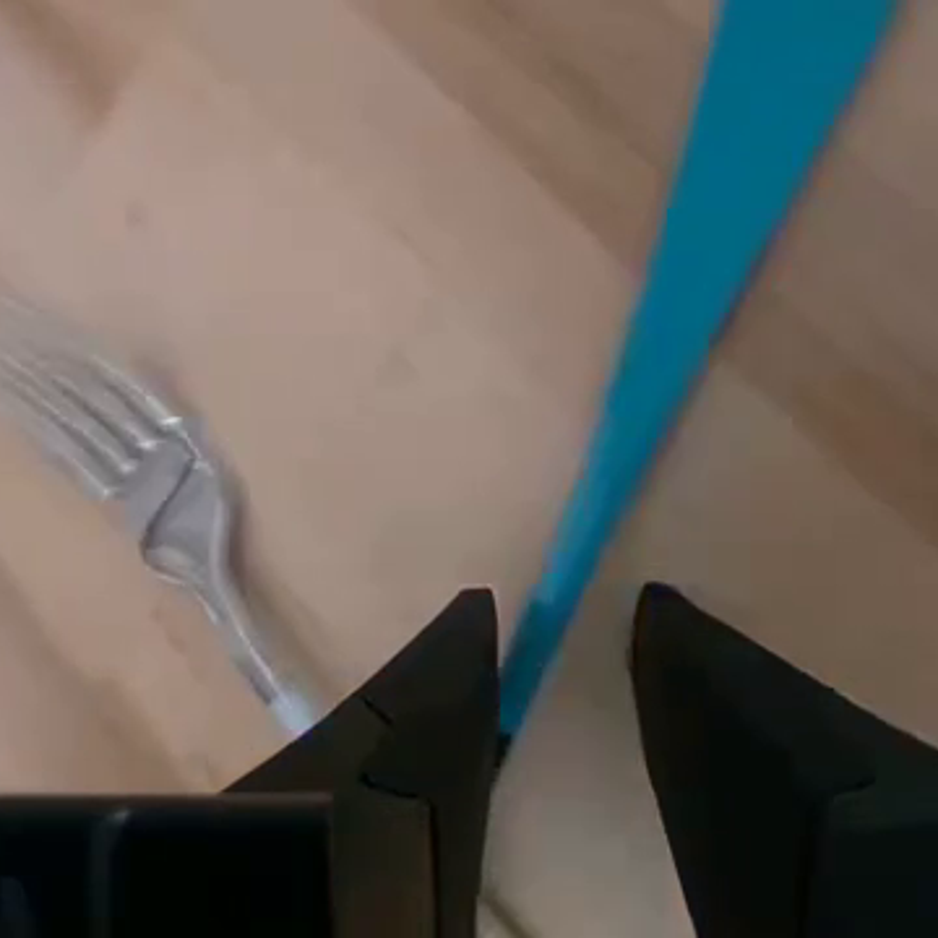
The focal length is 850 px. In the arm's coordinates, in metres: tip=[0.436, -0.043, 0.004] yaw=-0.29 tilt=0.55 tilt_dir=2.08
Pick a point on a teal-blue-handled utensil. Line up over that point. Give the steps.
Teal-blue-handled utensil: pixel (793, 50)
Where the gripper would land: (587, 610)
Error right in the picture ~ 0.027 m
Error up in the picture ~ 0.070 m
Picture right, in the arm's axes = (cos(yaw), sin(yaw)) = (cos(-0.29), sin(-0.29)) = (0.958, -0.286)
Picture up, in the arm's axes = (-sin(yaw), cos(yaw)) = (0.286, 0.958)
Move = error right * picture right + error up * picture up = 0.027 * (0.958, -0.286) + 0.070 * (0.286, 0.958) = (0.046, 0.059) m
Target = tip + move = (0.436, -0.043) + (0.046, 0.059) = (0.482, 0.016) m
Length of the move = sqrt(0.046**2 + 0.059**2) = 0.075 m
Lined up to begin with (within 0.02 m)? 0.075 >= 0.02, so no
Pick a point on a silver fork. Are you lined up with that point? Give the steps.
Silver fork: pixel (87, 407)
Where the gripper would land: (587, 610)
Error right in the picture ~ -0.090 m
Error up in the picture ~ 0.030 m
Picture right, in the arm's axes = (cos(yaw), sin(yaw)) = (cos(-0.29), sin(-0.29)) = (0.958, -0.286)
Picture up, in the arm's axes = (-sin(yaw), cos(yaw)) = (0.286, 0.958)
Move = error right * picture right + error up * picture up = -0.090 * (0.958, -0.286) + 0.030 * (0.286, 0.958) = (-0.078, 0.054) m
Target = tip + move = (0.436, -0.043) + (-0.078, 0.054) = (0.358, 0.011) m
Length of the move = sqrt((-0.078)**2 + 0.054**2) = 0.095 m
Lined up (within 0.02 m)? 0.095 >= 0.02, so no
